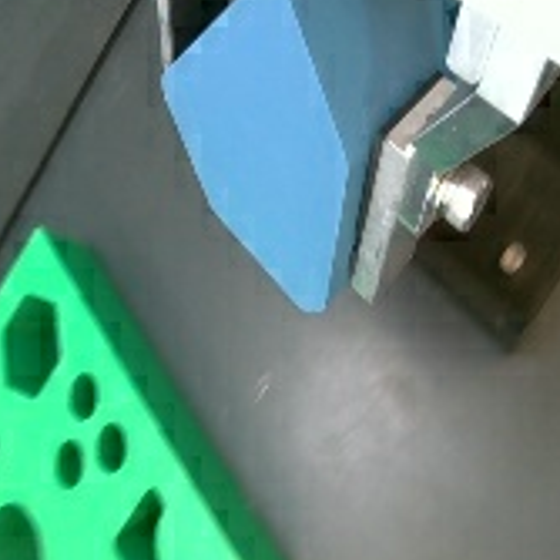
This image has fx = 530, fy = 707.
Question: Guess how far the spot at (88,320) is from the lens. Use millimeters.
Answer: About 322 mm.

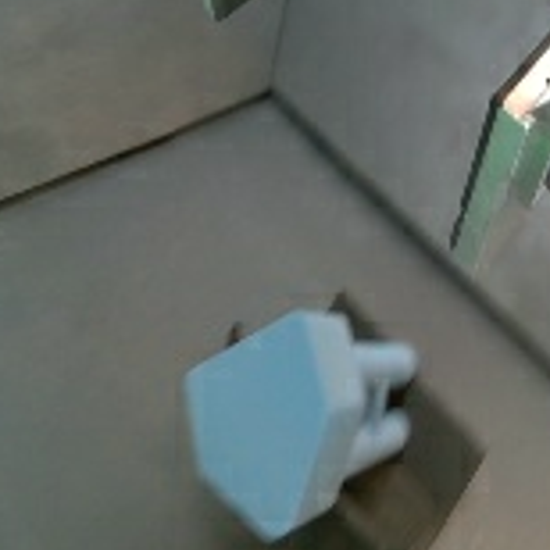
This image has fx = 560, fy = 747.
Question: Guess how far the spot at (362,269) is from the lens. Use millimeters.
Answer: About 451 mm.

